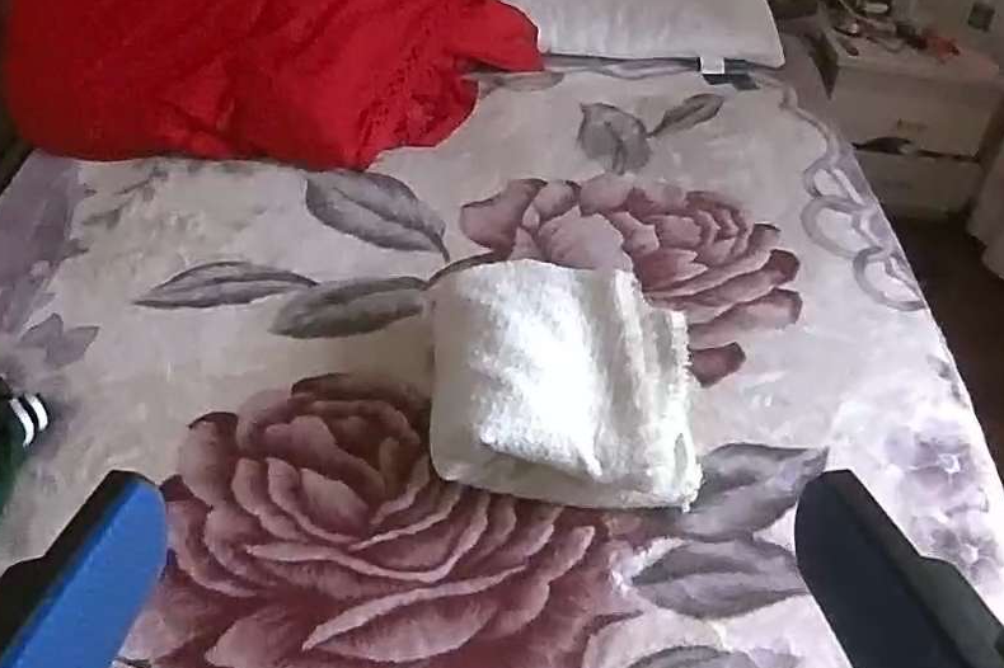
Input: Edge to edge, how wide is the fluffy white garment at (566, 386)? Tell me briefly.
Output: For the fluffy white garment at (566, 386), the width is 27.6cm.
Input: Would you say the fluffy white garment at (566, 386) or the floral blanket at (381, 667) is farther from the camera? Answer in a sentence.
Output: From the camera's viewpoint, the farther of the fluffy white garment at (566, 386) and the floral blanket is the fluffy white garment.
